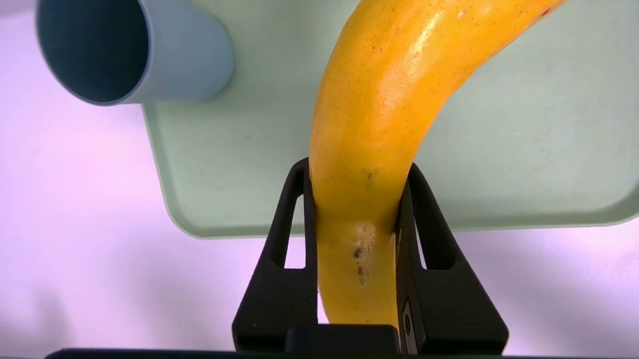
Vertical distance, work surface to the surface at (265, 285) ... 20 centimetres
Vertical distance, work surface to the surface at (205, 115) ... 0 centimetres
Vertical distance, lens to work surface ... 26 centimetres
